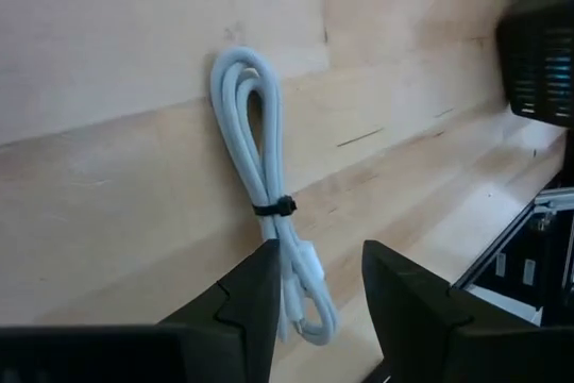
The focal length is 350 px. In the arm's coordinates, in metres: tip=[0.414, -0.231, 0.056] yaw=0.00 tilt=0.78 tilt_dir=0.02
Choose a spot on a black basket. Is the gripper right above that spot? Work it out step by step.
Black basket: pixel (561, 37)
Going straight down, the gripper lands at: (267, 229)
Gap right in the image: about 0.217 m
Gap up in the image: about 0.077 m
Image right, in the arm's axes = (cos(yaw), sin(yaw)) = (cos(0.00), sin(0.00)) = (1.000, 0.000)
Image up, in the arm's axes = (-sin(yaw), cos(yaw)) = (0.000, 1.000)
Move = gap right * image right + gap up * image up = 0.217 * (1.000, 0.000) + 0.077 * (0.000, 1.000) = (0.217, 0.077) m
Target = tip + move = (0.414, -0.231) + (0.217, 0.077) = (0.631, -0.154) m
Length of the move = sqrt(0.217^2 + 0.077^2) = 0.230 m
Lined up (within 0.02 m)? 0.230 >= 0.02, so no
